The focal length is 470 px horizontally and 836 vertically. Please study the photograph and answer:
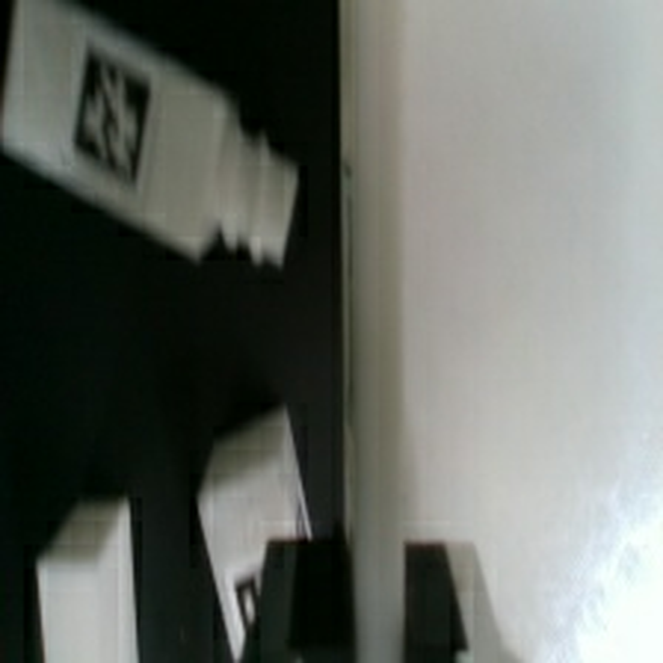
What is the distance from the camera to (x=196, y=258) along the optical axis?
180 millimetres

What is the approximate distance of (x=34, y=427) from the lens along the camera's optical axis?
0.186 m

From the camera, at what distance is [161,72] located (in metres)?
0.141

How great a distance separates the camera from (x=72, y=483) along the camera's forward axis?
0.190 meters

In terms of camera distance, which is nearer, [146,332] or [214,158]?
[214,158]

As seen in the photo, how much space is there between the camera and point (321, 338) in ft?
0.610

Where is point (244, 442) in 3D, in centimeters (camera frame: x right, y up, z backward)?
(-3.6, -2.6, -18.3)

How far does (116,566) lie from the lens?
0.184 meters

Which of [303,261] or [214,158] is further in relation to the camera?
[303,261]

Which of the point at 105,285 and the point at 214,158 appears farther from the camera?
the point at 105,285

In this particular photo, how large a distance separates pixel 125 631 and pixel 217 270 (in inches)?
3.64

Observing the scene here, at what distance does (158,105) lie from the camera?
0.465 ft

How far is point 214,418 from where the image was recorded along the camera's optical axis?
18.9cm

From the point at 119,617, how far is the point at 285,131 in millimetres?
126

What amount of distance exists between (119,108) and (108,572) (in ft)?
0.322

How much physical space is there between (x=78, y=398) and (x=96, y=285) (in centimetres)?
2.7

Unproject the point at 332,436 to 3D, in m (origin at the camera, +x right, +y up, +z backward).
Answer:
(-0.001, -0.026, -0.192)

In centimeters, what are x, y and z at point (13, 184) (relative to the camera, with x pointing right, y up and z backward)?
(-12.0, 3.0, -17.4)

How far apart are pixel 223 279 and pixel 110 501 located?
0.070 m

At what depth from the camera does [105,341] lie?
7.20 inches
